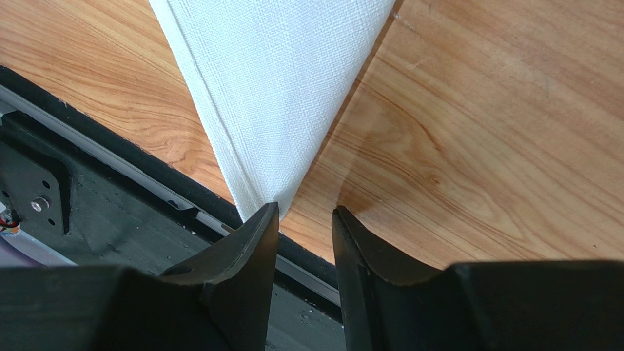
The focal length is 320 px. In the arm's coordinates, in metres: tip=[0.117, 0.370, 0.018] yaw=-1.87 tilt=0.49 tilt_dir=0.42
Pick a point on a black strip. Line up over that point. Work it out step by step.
Black strip: pixel (167, 176)
Going straight down, the gripper lands at: (311, 203)
Offset right in the image ≈ -0.102 m
Offset up in the image ≈ -0.012 m (measured parallel to the ground, though from here the point appears above the landing spot)
Image right, in the arm's axes = (cos(yaw), sin(yaw)) = (cos(-1.87), sin(-1.87)) = (-0.295, -0.956)
Image up, in the arm's axes = (-sin(yaw), cos(yaw)) = (0.956, -0.295)
Move = offset right × image right + offset up × image up = -0.102 × (-0.295, -0.956) + (-0.012) × (0.956, -0.295) = (0.019, 0.101) m
New position = tip + move = (0.117, 0.370) + (0.019, 0.101) = (0.136, 0.471) m
Distance to move = √(0.019² + 0.101²) = 0.103 m
Already lined up (within 0.02 m)? 0.103 ≥ 0.02, so no
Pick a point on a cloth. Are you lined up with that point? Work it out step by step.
Cloth: pixel (271, 54)
Going straight down, the gripper lands at: (311, 203)
Offset right in the image ≈ -0.014 m
Offset up in the image ≈ 0.069 m
Image right, in the arm's axes = (cos(yaw), sin(yaw)) = (cos(-1.87), sin(-1.87)) = (-0.295, -0.956)
Image up, in the arm's axes = (-sin(yaw), cos(yaw)) = (0.956, -0.295)
Move = offset right × image right + offset up × image up = -0.014 × (-0.295, -0.956) + 0.069 × (0.956, -0.295) = (0.070, -0.007) m
New position = tip + move = (0.117, 0.370) + (0.070, -0.007) = (0.187, 0.363) m
Distance to move = √(0.070² + (-0.007)²) = 0.070 m
Lined up (within 0.02 m)? 0.070 ≥ 0.02, so no
